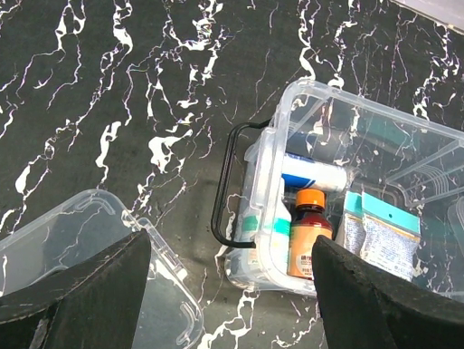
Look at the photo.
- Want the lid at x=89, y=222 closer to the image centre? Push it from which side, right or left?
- Left
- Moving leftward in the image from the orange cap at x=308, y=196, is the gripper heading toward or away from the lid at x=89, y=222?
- Toward
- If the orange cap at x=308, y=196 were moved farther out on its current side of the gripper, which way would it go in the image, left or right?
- Right
